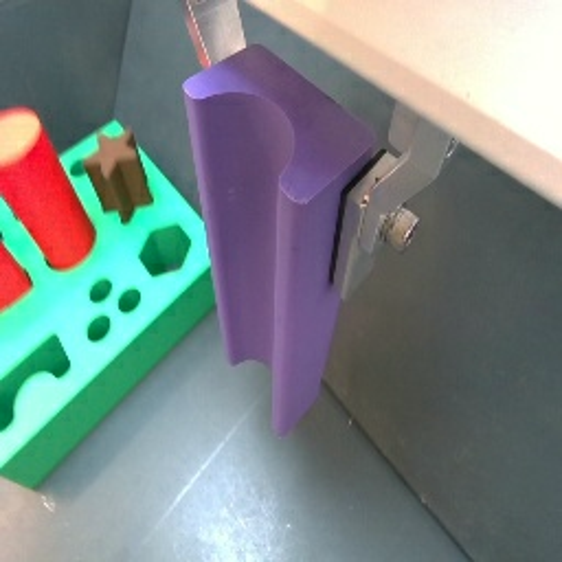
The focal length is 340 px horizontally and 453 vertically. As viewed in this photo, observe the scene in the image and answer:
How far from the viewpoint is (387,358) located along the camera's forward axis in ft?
0.934

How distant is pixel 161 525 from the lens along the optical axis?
0.917 feet

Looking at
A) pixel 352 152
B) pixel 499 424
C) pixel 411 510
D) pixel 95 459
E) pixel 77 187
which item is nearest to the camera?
pixel 352 152

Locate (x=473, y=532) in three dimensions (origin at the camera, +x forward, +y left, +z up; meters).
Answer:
(0.253, -0.148, -0.141)

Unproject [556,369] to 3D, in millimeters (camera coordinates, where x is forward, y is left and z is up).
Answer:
(221, -183, -43)

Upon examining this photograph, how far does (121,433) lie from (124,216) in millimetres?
160

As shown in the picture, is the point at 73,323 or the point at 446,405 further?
the point at 73,323

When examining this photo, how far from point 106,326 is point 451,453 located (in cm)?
30.6

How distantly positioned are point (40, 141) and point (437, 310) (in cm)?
32.8

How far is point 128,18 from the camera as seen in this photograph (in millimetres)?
471

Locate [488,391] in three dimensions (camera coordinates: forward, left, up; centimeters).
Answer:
(24.3, -15.3, -6.0)

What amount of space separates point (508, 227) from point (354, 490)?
0.192 metres

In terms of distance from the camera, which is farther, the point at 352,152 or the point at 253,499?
the point at 253,499

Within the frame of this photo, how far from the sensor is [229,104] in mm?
121

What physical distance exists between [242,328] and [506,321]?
18.2 centimetres

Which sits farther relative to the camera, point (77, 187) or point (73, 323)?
point (77, 187)

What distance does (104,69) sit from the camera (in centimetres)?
47.3

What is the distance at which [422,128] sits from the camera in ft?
0.295

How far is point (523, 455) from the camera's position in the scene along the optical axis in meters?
0.233

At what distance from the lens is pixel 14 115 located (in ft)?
0.917

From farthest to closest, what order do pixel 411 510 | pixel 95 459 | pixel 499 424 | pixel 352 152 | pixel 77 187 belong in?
pixel 77 187 > pixel 95 459 > pixel 411 510 > pixel 499 424 > pixel 352 152

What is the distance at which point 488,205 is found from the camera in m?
0.239

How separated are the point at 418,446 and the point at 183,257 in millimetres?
271
